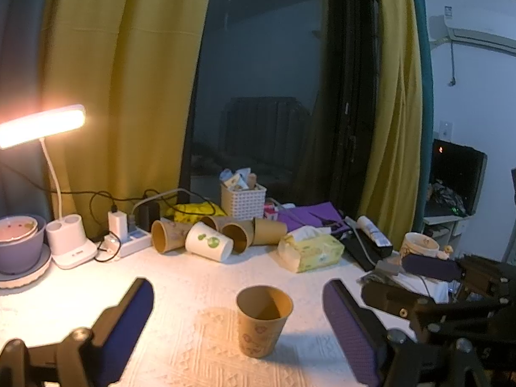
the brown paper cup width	6 centimeters
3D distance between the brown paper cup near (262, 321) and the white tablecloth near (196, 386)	11 centimeters
